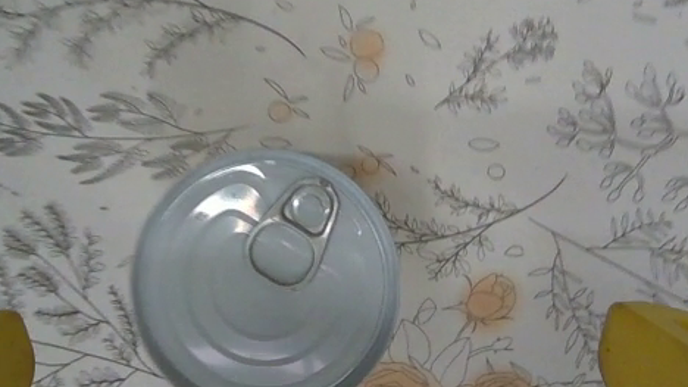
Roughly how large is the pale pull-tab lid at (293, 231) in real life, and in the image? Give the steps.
Physical size ≈ 3.1 cm
Opposite edges: (269, 280), (320, 178)
Size in the image = √((320 - 269)² + (280 - 178)²) = 114 px
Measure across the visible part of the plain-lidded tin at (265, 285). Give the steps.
Physical size ≈ 7.3 cm
Opposite edges: (134, 285), (397, 285)
Size in the image = 397 - 134 = 263 px
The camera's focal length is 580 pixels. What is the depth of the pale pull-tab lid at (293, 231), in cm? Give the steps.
Depth = focal length × physical size / size in the image = 580 × 3.1 / 114 = 15.8 cm
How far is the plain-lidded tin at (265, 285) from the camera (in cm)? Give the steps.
Depth = focal length × physical size / size in the image = 580 × 7.3 / 263 = 16.1 cm
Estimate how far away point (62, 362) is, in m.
0.22
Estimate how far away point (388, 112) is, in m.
0.22
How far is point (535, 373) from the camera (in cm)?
21.2
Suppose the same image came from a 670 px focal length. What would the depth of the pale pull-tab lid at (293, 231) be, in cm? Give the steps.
Depth = focal length × physical size / size in the image = 670 × 3.1 / 114 = 18.2 cm
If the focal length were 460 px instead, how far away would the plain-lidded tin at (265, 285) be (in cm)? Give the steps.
Depth = focal length × physical size / size in the image = 460 × 7.3 / 263 = 12.8 cm
